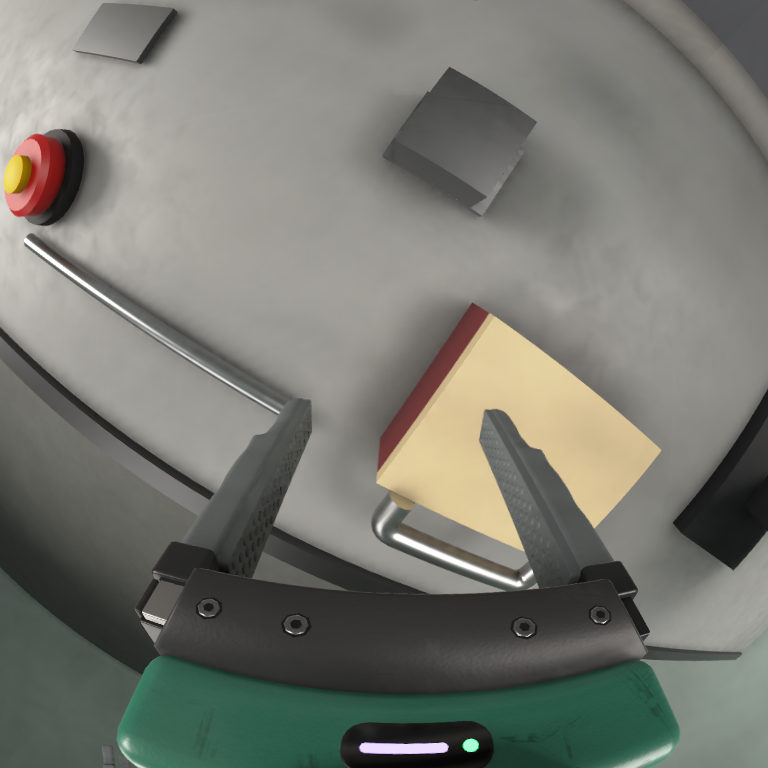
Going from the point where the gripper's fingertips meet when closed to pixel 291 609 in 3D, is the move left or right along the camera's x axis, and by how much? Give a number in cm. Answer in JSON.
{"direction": "left", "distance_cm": 2.1}

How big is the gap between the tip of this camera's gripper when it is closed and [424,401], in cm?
7.5

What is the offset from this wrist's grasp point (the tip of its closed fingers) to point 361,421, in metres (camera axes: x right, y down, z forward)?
(-0.024, 0.013, 0.127)

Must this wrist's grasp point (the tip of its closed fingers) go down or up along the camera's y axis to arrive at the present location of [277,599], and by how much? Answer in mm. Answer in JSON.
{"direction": "down", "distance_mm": 19}

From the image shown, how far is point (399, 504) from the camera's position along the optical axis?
23.1cm

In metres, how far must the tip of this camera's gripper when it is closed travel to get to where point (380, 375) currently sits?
0.116

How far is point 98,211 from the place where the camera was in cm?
23.5

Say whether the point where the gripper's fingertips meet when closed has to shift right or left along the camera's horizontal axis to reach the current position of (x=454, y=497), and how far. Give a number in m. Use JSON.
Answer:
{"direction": "right", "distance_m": 0.042}

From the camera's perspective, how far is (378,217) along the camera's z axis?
24.1cm

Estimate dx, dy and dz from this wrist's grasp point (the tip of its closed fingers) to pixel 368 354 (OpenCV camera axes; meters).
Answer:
(-0.018, -0.039, 0.108)

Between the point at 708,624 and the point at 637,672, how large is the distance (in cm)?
91.6

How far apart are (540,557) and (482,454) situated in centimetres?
14.4

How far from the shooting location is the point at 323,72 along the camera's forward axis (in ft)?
0.661

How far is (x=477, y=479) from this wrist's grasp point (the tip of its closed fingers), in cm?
10.1

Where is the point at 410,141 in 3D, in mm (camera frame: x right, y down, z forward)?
(14, -133, 171)

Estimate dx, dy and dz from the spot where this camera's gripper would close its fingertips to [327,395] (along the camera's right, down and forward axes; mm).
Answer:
(-51, -8, 120)

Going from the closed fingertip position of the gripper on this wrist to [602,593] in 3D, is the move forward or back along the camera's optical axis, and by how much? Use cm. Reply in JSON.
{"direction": "back", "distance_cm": 11.4}

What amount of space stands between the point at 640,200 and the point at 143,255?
1.358ft

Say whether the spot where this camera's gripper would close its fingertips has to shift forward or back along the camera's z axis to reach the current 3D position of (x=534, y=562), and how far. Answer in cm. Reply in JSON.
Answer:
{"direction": "back", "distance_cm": 7.6}

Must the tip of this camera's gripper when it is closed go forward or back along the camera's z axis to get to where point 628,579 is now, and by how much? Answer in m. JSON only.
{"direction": "back", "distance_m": 0.103}
